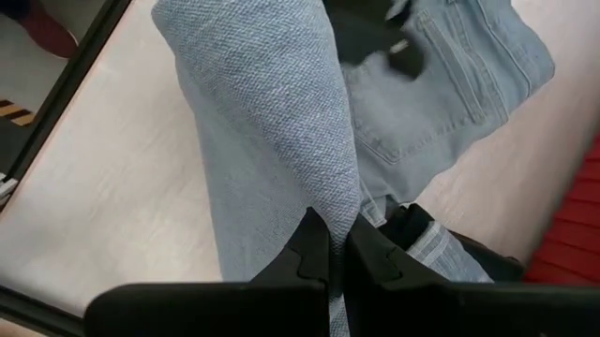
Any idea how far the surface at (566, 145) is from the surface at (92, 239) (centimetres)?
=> ~63.7 cm
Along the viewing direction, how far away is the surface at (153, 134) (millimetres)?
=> ~328 mm
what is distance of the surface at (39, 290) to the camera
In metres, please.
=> ~0.311 m
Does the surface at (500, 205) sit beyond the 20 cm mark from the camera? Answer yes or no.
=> yes
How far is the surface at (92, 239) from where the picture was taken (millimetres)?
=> ~320 mm
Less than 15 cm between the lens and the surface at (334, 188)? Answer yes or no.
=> yes
